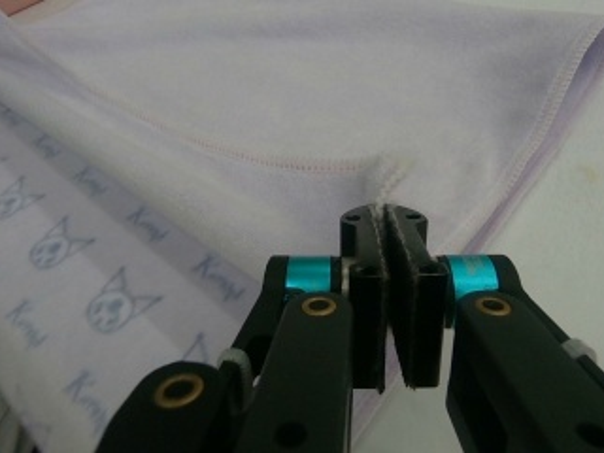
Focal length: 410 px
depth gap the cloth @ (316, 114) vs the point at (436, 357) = 13.6 cm
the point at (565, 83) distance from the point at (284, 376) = 19.0 cm
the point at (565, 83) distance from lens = 17.5 cm
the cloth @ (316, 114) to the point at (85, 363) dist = 15.1 cm
